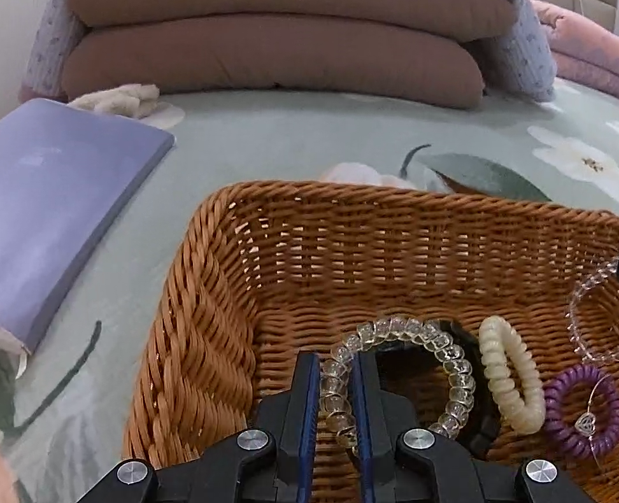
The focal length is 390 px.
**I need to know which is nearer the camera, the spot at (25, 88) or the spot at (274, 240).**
the spot at (274, 240)

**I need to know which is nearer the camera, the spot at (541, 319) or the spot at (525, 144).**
the spot at (541, 319)

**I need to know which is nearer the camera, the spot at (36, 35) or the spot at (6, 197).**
the spot at (6, 197)

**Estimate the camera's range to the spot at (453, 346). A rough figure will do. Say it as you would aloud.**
thirteen centimetres

